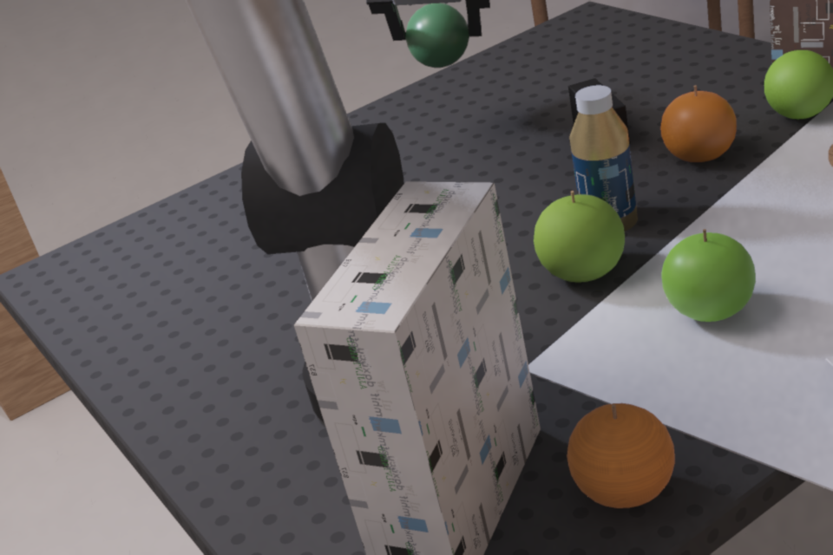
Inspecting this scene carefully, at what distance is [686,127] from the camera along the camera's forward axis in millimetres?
1065

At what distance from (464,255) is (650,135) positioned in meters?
0.55

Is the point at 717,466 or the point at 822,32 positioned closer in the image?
the point at 717,466

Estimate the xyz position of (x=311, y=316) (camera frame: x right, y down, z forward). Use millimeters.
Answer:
(-58, 22, 625)

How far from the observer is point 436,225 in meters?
0.68

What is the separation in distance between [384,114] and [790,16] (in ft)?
1.53

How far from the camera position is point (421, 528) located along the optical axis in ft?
2.23

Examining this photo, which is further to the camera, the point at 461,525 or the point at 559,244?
the point at 559,244

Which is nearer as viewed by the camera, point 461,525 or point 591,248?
point 461,525

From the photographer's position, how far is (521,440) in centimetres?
78.3

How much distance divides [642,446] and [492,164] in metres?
0.54

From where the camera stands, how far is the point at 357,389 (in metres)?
0.63

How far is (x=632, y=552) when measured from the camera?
706 mm

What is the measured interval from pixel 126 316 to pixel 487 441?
1.567 ft

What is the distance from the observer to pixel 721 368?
83.4 centimetres

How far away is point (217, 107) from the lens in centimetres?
318.4

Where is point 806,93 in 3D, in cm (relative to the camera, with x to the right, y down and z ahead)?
(37.3, -17.6, 109.0)
